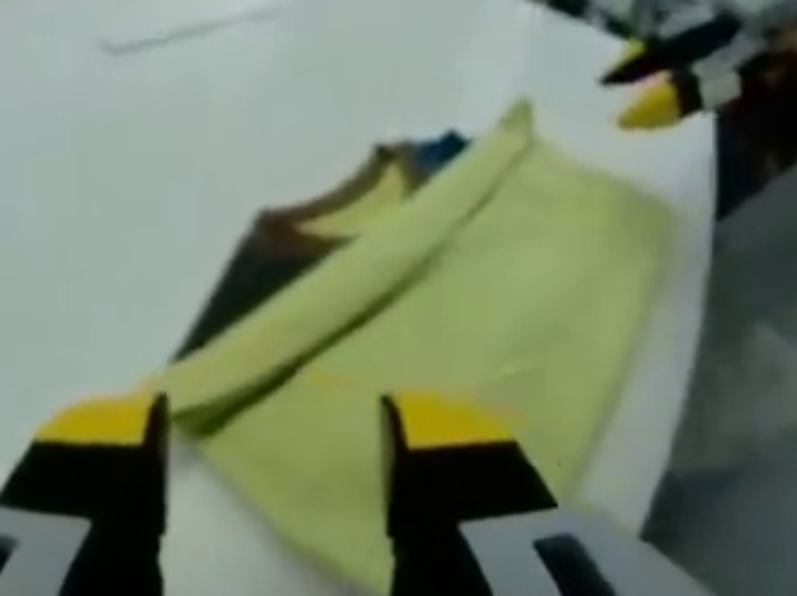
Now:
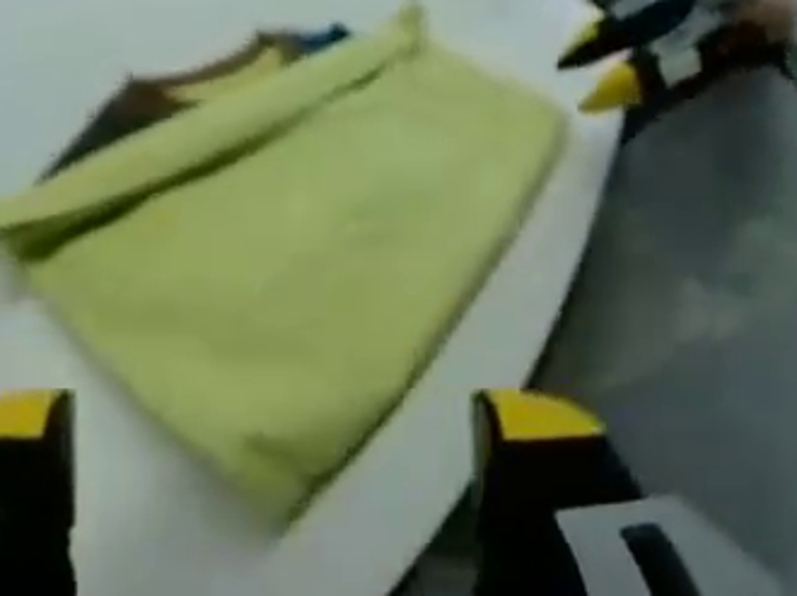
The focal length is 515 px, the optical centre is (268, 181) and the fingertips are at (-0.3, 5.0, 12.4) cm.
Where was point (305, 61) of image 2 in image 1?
[430, 183]
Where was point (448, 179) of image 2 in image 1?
[575, 302]
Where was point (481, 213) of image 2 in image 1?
[609, 338]
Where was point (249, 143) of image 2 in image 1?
[394, 288]
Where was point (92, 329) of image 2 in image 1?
[271, 501]
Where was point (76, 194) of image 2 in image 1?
[239, 365]
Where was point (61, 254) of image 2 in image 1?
[230, 427]
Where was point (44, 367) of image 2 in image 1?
[215, 530]
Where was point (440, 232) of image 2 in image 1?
[576, 365]
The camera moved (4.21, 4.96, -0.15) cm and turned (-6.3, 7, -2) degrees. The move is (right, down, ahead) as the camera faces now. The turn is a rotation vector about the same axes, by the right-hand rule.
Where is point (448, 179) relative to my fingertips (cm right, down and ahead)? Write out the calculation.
In image 1: (575, 302)
Lens distortion: too large to triangulate
Estimated depth ≈ 29.6 cm
Right of the camera ≈ 10.8 cm
Down from the camera ≈ -0.1 cm
Offset = (right, down, depth) − fingertips = (10.8, -0.1, 29.6) − (-0.3, 5.0, 12.4) = (11.1, -5.1, 17.2) cm
Between the fingers? no
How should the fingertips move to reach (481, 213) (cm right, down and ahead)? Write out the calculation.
In image 1: (609, 338)
Lens distortion: too large to triangulate
Estimated depth ≈ 27.9 cm
Right of the camera ≈ 12.3 cm
Down from the camera ≈ 1.8 cm
Offset = (right, down, depth) − fingertips = (12.3, 1.8, 27.9) − (-0.3, 5.0, 12.4) = (12.6, -3.2, 15.5) cm
Between the fingers? no
